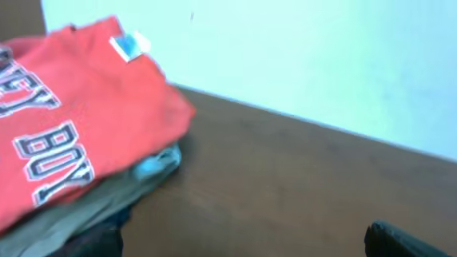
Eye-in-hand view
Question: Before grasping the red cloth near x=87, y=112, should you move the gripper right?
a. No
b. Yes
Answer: a. No

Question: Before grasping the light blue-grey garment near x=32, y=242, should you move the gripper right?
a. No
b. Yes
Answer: a. No

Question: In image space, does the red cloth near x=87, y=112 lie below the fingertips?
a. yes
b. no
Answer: b. no

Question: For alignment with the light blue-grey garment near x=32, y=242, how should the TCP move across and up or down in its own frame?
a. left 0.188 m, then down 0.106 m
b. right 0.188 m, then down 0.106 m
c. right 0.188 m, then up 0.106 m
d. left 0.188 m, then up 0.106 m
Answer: a. left 0.188 m, then down 0.106 m

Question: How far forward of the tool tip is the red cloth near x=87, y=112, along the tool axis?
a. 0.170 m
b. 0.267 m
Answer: a. 0.170 m

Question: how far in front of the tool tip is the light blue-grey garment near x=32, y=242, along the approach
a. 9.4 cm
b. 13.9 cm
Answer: a. 9.4 cm

